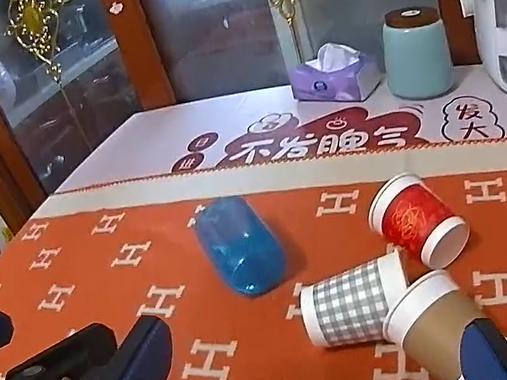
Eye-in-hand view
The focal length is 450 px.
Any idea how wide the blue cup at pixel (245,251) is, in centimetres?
Roughly 6.7 cm
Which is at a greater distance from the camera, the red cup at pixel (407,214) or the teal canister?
The teal canister
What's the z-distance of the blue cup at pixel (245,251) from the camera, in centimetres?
Roughly 43.2 cm
